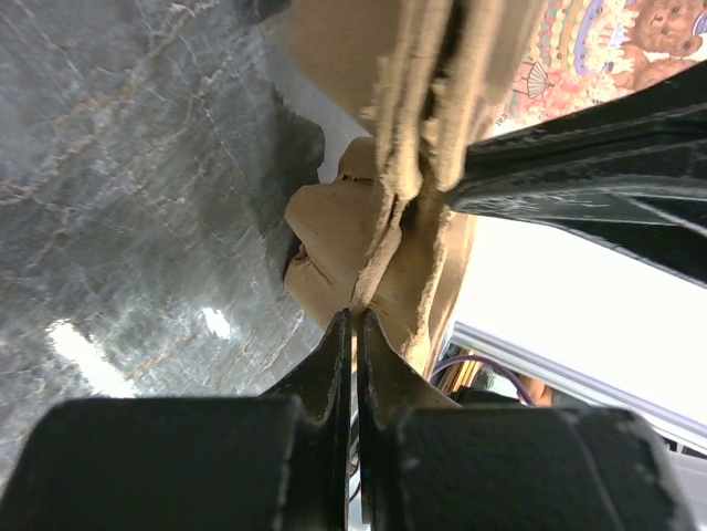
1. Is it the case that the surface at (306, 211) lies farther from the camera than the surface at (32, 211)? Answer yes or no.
yes
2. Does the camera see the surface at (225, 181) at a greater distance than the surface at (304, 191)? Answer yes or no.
no
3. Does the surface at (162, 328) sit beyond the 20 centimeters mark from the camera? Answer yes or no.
no
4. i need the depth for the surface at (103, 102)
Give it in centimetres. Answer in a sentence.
I'd estimate 9.9 centimeters.
